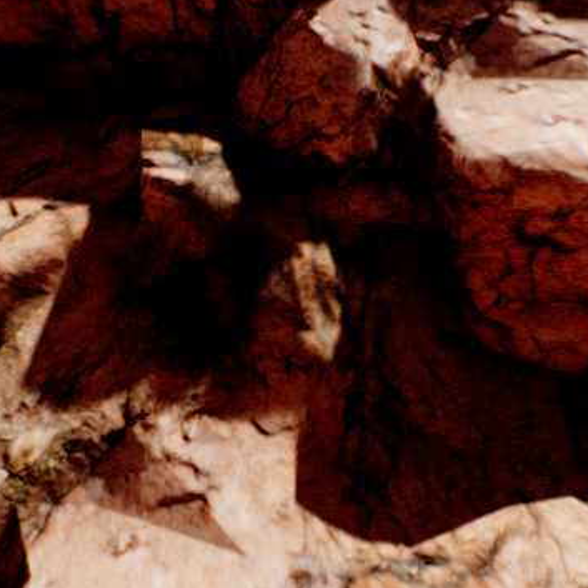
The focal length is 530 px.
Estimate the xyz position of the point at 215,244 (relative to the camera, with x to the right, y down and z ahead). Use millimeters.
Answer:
(-2168, -1409, 14347)

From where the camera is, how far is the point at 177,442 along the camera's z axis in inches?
537

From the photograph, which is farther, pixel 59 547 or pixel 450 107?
pixel 450 107

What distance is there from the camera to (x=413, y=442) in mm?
13964

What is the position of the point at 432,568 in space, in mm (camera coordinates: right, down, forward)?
(2883, 5770, 12139)

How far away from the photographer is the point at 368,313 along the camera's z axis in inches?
590

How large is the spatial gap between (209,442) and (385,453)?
4.41 metres

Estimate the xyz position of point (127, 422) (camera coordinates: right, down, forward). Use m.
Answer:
(-4.35, 3.26, 13.85)

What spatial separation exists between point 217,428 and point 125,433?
2365mm

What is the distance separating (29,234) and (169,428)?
21.7 ft

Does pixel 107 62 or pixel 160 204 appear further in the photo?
pixel 107 62

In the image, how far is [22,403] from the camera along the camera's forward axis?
13.7 m

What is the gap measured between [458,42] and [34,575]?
709 inches

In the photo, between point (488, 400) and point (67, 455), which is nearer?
point (67, 455)

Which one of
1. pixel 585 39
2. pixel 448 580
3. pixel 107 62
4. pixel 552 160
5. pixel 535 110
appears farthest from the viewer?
pixel 107 62

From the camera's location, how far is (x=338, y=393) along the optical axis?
14.2 m

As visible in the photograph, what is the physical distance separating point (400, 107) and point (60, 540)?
14490mm

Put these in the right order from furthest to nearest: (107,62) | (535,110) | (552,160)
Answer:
(107,62), (535,110), (552,160)

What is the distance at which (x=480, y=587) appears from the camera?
11.9m

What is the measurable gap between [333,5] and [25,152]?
409 inches

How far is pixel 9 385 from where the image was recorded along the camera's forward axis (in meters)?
13.7

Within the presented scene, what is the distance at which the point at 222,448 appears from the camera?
536 inches

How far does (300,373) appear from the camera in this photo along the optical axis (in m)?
14.3
